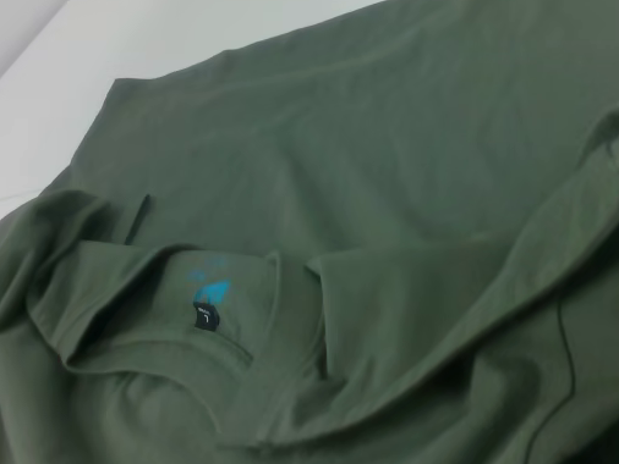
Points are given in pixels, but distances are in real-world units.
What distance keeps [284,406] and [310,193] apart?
14.4cm

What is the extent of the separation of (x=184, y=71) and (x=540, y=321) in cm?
46.2

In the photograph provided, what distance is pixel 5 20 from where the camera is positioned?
3.386 ft

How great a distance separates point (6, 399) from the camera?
1.378ft

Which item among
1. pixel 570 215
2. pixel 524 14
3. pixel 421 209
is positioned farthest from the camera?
pixel 524 14

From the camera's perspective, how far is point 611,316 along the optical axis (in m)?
0.265

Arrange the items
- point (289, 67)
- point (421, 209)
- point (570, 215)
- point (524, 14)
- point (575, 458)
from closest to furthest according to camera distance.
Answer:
point (575, 458)
point (570, 215)
point (421, 209)
point (524, 14)
point (289, 67)

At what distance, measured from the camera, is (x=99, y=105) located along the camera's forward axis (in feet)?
2.378

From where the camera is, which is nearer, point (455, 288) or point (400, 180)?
point (455, 288)

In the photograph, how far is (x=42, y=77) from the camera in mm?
901

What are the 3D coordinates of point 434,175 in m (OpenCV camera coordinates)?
(0.064, -0.029, 0.377)

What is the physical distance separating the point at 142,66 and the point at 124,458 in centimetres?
48.4

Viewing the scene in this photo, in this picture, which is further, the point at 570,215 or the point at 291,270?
the point at 291,270

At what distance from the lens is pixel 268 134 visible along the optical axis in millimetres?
491

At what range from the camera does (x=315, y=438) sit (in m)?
0.290

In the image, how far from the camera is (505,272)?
0.298 metres

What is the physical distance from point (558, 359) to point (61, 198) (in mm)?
382

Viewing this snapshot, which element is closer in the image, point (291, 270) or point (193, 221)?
point (291, 270)

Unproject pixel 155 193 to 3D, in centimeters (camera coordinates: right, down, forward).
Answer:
(-10.7, -2.7, 52.0)

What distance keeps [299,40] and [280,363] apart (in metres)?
0.321

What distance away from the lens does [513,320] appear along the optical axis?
0.283 m

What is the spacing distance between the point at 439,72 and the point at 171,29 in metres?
0.407

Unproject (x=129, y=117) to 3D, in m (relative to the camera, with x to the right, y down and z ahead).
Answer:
(-0.154, -0.098, 0.640)
